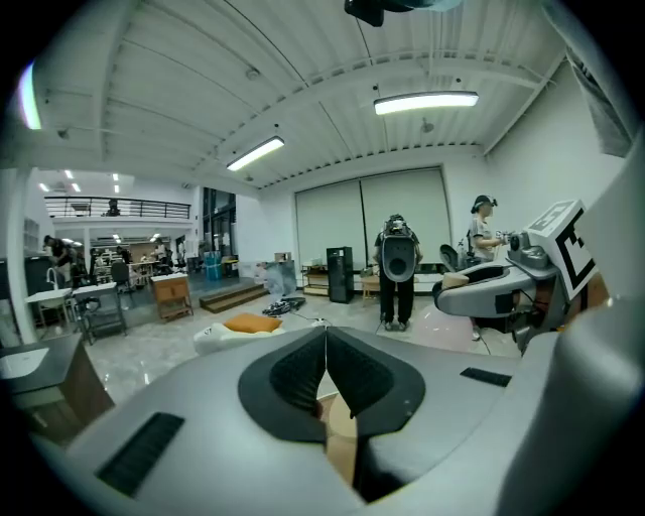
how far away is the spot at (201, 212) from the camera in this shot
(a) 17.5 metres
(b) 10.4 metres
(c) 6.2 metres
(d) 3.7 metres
c
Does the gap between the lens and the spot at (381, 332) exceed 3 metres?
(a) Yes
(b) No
b
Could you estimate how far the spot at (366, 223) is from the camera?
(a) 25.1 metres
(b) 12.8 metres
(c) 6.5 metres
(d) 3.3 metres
d
